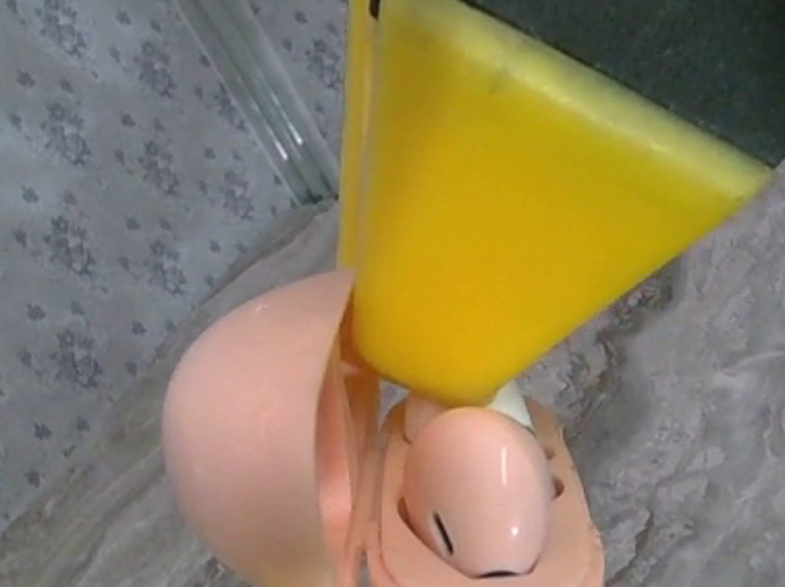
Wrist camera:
[request] Cutting the photo along a vertical line between the lid @ (268, 407) and the pink earbud @ (476, 469), which half, right or left, would the lid @ (268, 407) end up in?
A: right
B: left
[reply] B
[request] If I drag the lid @ (268, 407) straight away from the pink earbud @ (476, 469), which way does it move in the image, left or right?
A: right
B: left
[reply] B
